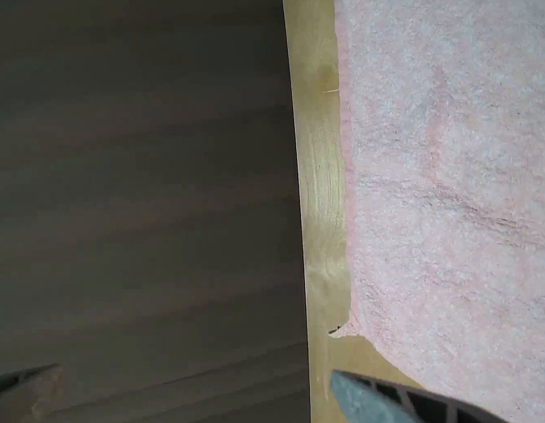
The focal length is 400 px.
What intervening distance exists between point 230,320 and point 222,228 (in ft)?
0.895

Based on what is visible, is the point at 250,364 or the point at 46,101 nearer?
the point at 46,101

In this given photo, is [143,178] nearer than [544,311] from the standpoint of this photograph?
No

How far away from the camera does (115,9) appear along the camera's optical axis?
0.784m

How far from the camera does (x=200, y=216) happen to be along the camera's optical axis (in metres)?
0.980

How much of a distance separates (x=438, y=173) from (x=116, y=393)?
3.465 ft

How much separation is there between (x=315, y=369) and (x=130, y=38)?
73.0 cm

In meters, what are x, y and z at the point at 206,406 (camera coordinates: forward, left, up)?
(1.139, 0.186, -0.588)

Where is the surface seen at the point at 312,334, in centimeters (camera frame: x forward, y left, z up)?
(50.7, -5.4, -15.4)

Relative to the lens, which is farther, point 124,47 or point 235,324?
point 235,324

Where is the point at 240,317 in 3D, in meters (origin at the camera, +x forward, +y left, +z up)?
(1.103, 0.080, -0.292)

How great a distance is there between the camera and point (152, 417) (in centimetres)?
107.6

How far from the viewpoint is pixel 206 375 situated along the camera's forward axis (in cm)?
110.9

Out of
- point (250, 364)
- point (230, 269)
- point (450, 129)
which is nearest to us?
point (450, 129)

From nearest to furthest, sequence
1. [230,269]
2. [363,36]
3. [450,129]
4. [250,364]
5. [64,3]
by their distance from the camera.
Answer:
1. [450,129]
2. [363,36]
3. [64,3]
4. [230,269]
5. [250,364]

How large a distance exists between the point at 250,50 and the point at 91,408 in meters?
1.024

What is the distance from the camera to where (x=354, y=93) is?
0.331m

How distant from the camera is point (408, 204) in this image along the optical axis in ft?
0.981

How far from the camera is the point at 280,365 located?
120.5 centimetres

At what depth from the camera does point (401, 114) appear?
0.945 feet

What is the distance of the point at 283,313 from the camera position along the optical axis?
1.159m

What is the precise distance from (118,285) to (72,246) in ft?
0.501

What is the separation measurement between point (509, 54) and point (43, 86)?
0.830 meters
